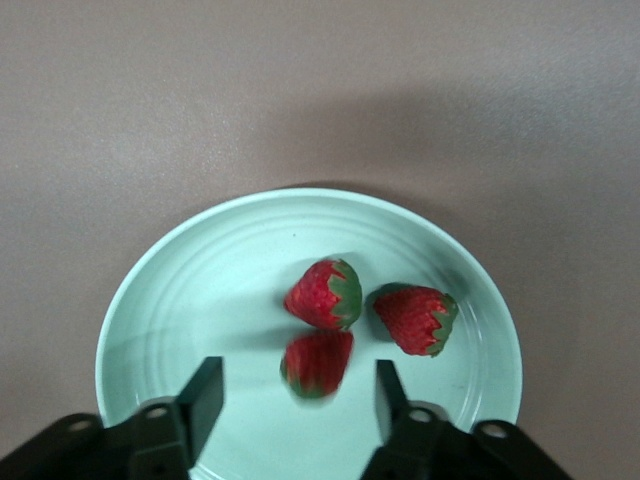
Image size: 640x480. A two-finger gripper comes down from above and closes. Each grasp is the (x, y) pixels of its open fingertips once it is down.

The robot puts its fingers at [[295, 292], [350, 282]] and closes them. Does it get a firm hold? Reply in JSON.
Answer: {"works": false, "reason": "too_narrow"}

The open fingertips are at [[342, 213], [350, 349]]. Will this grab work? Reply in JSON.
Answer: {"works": false, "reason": "blocked"}

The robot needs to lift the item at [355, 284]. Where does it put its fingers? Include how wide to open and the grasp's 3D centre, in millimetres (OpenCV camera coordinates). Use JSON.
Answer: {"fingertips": [[273, 270], [376, 308]], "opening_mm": 52, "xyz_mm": [1, 21, 183]}

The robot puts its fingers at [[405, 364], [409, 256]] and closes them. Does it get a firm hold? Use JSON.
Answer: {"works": true}

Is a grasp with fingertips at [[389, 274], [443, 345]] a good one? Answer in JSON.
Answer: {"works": true}

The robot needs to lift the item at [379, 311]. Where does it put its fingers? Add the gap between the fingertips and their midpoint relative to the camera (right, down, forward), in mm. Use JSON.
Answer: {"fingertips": [[380, 247], [448, 372]], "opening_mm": 75, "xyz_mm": [45, 33, 186]}

